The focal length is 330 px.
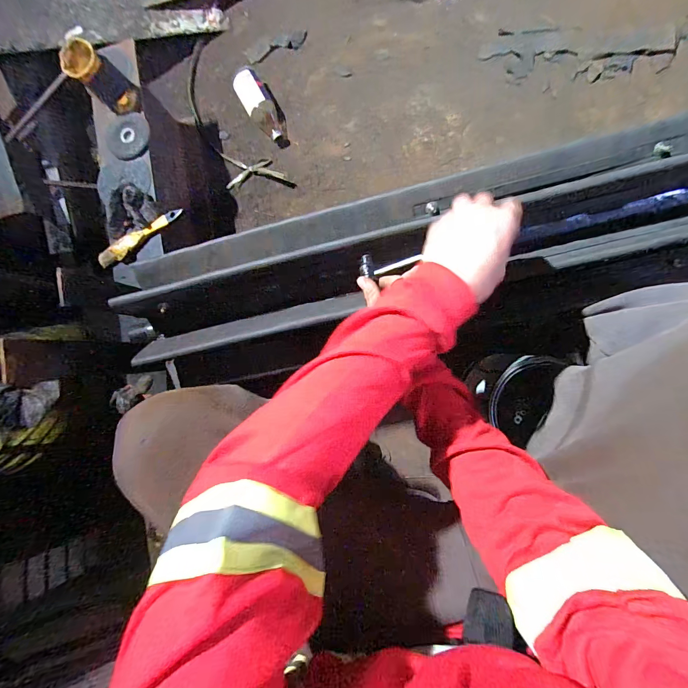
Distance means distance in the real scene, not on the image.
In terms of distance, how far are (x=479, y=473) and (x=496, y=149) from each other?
72.2cm

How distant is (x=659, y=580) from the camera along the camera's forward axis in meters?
0.243

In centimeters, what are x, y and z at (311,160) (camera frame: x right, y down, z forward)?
(-7.6, -43.0, 78.0)

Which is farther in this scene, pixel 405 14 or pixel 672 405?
pixel 405 14

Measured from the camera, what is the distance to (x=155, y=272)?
0.497m

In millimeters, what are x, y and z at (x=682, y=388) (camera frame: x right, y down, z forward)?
(276, 36, 272)

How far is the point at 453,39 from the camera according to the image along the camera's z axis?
76.3 centimetres

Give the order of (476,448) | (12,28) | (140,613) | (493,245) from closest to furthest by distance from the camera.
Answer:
(140,613)
(493,245)
(476,448)
(12,28)

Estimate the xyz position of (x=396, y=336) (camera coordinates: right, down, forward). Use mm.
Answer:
(41, -6, 258)

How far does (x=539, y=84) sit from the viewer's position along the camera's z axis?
720 mm

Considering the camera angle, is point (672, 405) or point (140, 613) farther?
point (672, 405)

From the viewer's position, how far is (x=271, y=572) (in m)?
0.192

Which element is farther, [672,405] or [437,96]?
[437,96]

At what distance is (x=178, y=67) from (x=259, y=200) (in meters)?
0.392

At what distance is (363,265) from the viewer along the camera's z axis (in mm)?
420

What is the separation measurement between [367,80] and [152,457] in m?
0.900

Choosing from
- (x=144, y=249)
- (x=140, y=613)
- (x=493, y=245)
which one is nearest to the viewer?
(x=140, y=613)

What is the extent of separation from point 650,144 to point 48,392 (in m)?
1.023

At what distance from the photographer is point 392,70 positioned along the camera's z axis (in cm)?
78.0

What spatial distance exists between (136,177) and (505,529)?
75.1 centimetres

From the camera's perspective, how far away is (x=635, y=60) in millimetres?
692

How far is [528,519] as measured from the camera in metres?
0.287

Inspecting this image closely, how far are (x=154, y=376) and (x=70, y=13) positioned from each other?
0.801 meters
